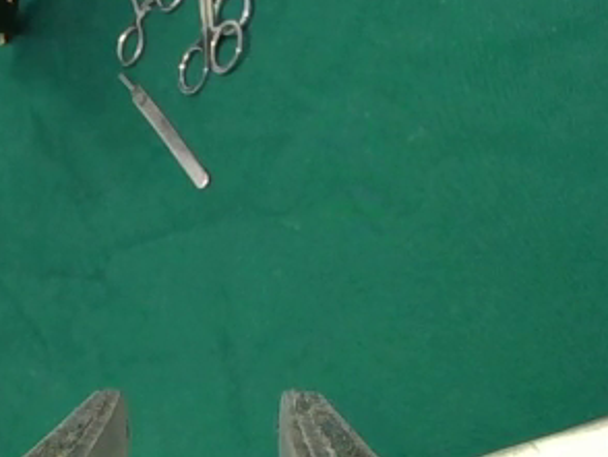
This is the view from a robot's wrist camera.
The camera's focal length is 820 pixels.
**Distance from camera: which is greater, the surface at x=176, y=172 or the surface at x=542, y=7? Reply in plain English.**
It would be the surface at x=176, y=172.

**distance from camera to the surface at x=143, y=267? Reply in plain English.**
About 440 millimeters from the camera.

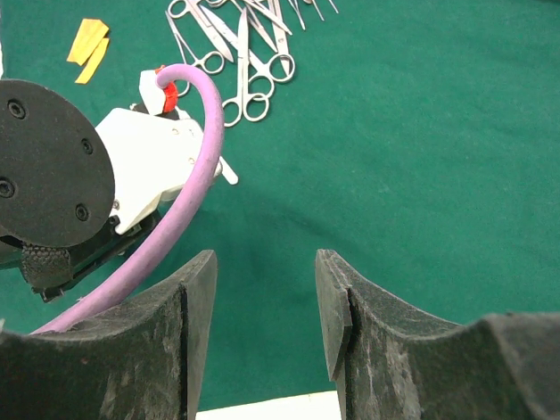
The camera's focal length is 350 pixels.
**Distance from camera: which is greater, the surface at x=214, y=61 or the surface at x=83, y=163? Reply in plain English.**
It would be the surface at x=214, y=61.

**distance from camera to the surface at x=239, y=200? Reply in plain English.**
About 305 millimeters from the camera.

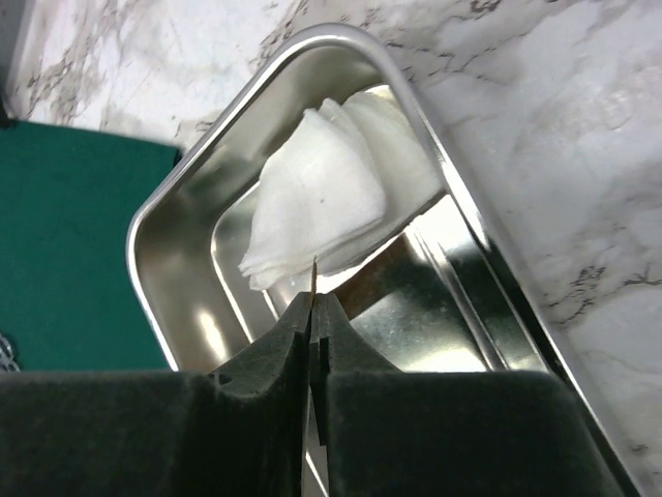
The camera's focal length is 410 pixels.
**Distance from camera: which is greater, the surface at x=276, y=312 or the surface at x=638, y=258? Reply in plain English.**
It would be the surface at x=276, y=312.

**distance from camera to the surface at x=328, y=358? Reply in plain English.**
About 86 millimeters from the camera.

